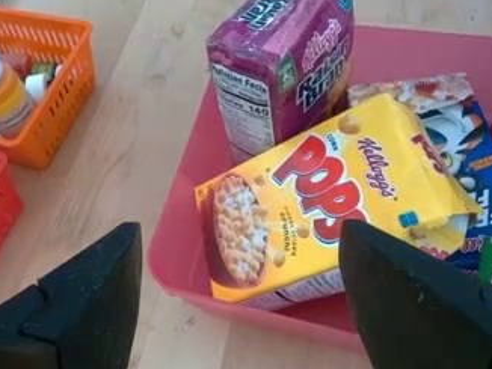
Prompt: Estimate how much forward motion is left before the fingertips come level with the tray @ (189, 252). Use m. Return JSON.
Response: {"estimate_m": 0.148}

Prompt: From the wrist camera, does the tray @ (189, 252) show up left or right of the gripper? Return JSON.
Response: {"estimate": "left"}

